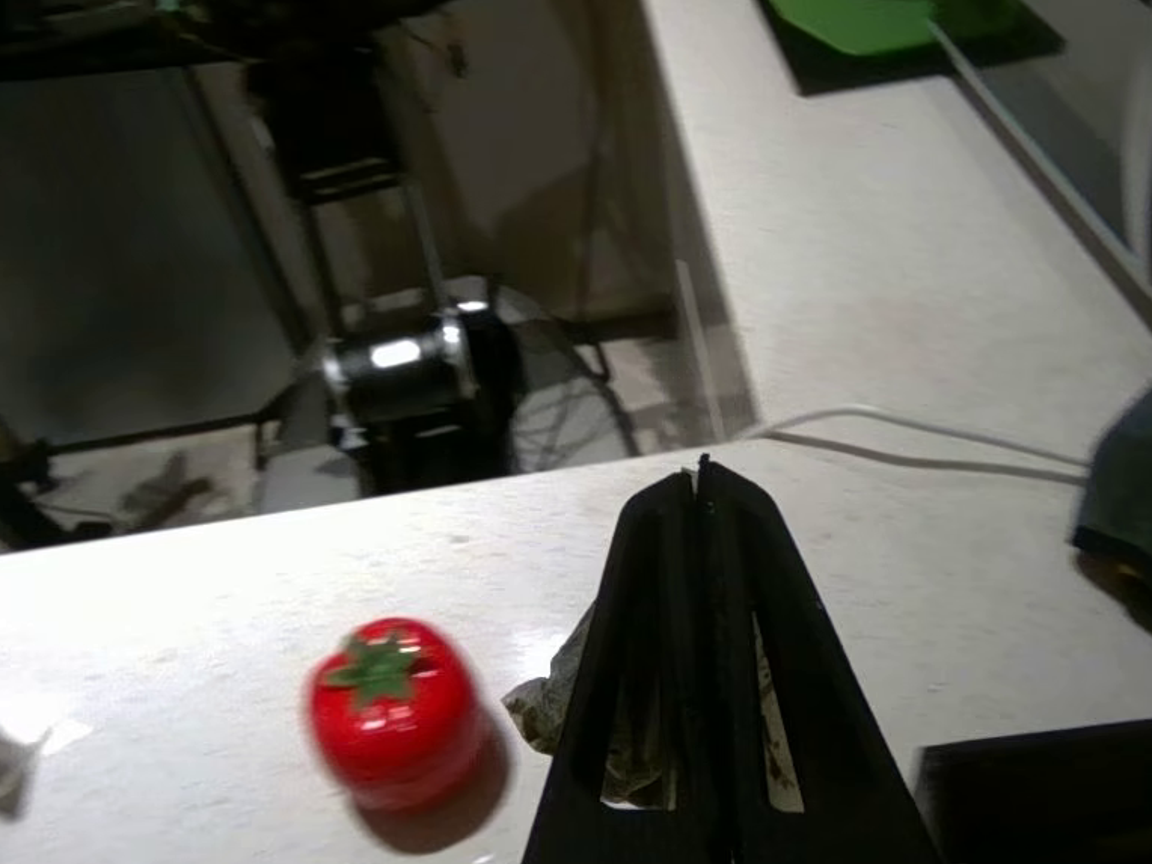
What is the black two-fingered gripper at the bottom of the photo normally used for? It is normally used for grasping and picking up objects.
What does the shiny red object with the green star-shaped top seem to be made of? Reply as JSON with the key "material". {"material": "plastic"}
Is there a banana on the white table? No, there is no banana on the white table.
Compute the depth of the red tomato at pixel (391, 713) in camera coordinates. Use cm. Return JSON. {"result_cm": 39.0}
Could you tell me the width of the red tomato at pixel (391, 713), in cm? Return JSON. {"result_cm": 6.8}
